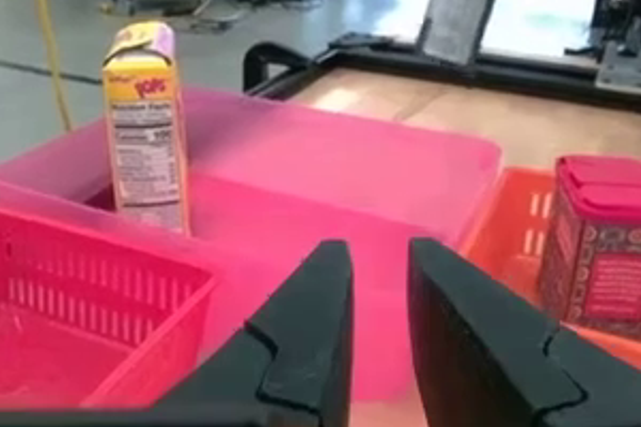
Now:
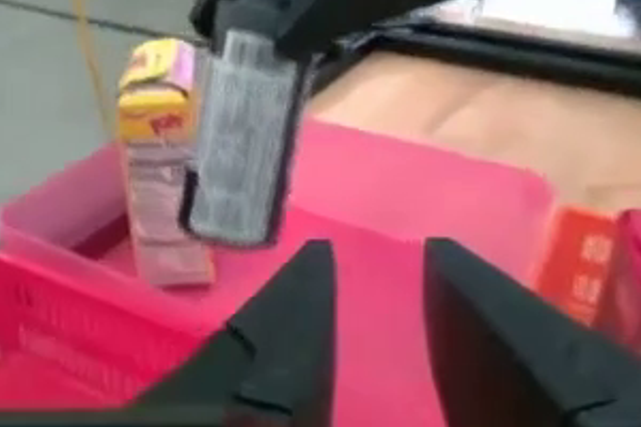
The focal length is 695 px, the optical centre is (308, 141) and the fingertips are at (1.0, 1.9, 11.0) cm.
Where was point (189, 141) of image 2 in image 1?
[171, 106]
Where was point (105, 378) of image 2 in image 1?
[92, 318]
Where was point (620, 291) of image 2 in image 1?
[559, 227]
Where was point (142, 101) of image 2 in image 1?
[128, 66]
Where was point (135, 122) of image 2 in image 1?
[122, 85]
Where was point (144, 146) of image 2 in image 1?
[129, 108]
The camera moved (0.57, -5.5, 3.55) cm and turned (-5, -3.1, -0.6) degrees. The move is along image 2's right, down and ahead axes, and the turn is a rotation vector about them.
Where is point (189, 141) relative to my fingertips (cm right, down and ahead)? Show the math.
In image 1: (171, 106)
Lens distortion: small
With the camera's turn undone = (171, 106) rotated by (5, 3.1, 0.6) degrees = (209, 44)
Parallax in y = 44 - 141 = -97 px
Pixels from centre = 44 - 141 = -97 px
Depth = (focal length * move down - pixels from centre * move ahead) / parallax = (695 * (-5.5) - (-97) * 3.55) / (-97) = (-3822.5 - (-344.35)) / (-97) = -3478.15 / (-97) = 35.9 cm
Right of the camera = (x - centre x) * depth / focal length = (189 - 308) * 35.9 / 695 = -6.1 cm
Down from the camera = (y - centre y) * depth / focal length = (141 - 141) * 35.9 / 695 = 0.0 cm
From the fingertips = (right, down, depth) - fingertips = (-6.1, 0.0, 35.9) - (1.0, 1.9, 11.0) = (-7.1, -1.9, 24.9) cm
Between the fingers? no
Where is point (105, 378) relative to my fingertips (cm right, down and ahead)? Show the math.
In image 1: (92, 318)
Lens distortion: small
With the camera's turn undone = (92, 318) rotated by (5, 3.1, 0.6) degrees = (135, 251)
Parallax in y = 251 - 378 = -127 px
Pixels from centre = 251 - 141 = 110 px
Depth = (focal length * move down - pixels from centre * move ahead) / parallax = (695 * (-5.5) - 110 * 3.55) / (-127) = (-3822.5 - 390.5) / (-127) = -4213 / (-127) = 33.2 cm
Right of the camera = (x - centre x) * depth / focal length = (105 - 308) * 33.2 / 695 = -9.7 cm
Down from the camera = (y - centre y) * depth / focal length = (378 - 141) * 33.2 / 695 = 11.3 cm
From the fingertips = (right, down, depth) - fingertips = (-9.7, 11.3, 33.2) - (1.0, 1.9, 11.0) = (-10.7, 9.4, 22.2) cm
Between the fingers? no
